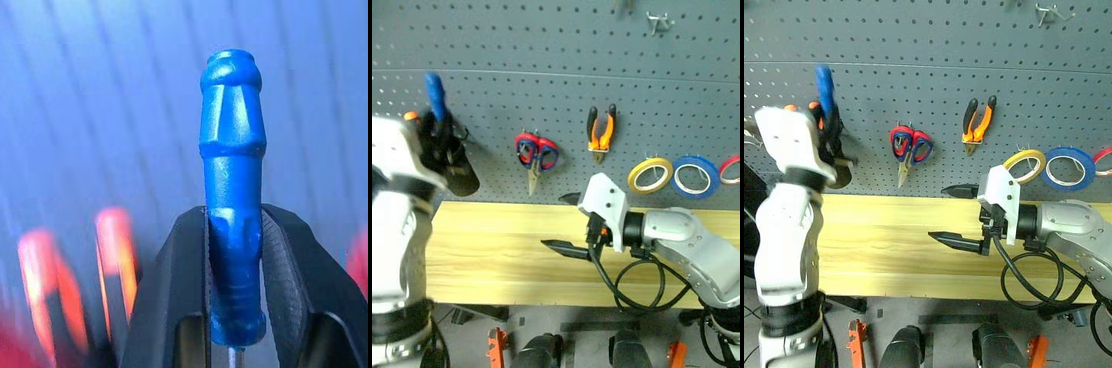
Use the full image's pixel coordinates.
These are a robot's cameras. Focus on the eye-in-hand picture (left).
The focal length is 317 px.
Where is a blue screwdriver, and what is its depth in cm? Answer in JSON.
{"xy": [231, 194], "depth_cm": 9.1}
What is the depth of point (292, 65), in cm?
19.6
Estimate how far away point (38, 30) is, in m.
0.19
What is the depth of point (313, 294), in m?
0.06
